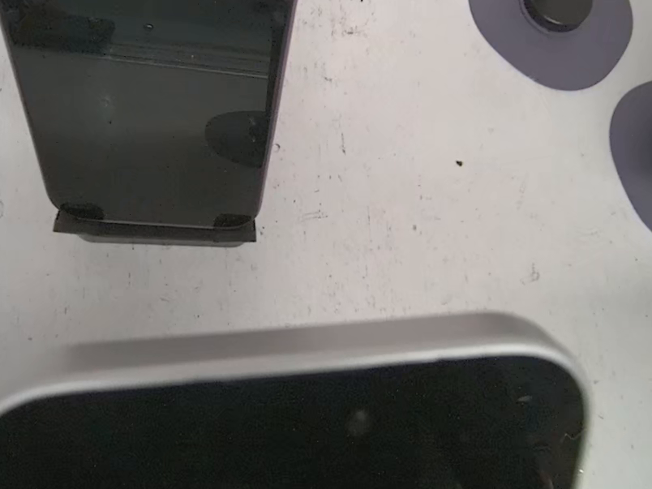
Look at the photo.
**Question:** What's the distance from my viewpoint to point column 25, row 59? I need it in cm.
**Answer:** 13.5 cm.

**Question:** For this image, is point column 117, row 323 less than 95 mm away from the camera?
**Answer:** No.

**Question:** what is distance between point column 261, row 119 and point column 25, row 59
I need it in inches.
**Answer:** 2.6 in.

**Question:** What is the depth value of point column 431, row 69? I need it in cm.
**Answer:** 26.5 cm.

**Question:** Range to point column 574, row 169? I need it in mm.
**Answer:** 270 mm.

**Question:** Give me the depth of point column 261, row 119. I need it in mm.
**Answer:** 163 mm.

